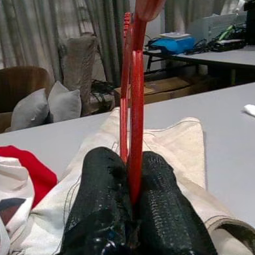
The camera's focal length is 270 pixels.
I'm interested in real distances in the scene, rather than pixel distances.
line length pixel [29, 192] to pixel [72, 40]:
124 centimeters
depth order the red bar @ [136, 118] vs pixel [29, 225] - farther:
pixel [29, 225]
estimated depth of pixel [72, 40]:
140 centimeters
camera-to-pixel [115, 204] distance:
6 centimeters
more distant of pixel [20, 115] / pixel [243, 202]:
pixel [20, 115]
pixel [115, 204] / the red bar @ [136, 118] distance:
2 centimeters
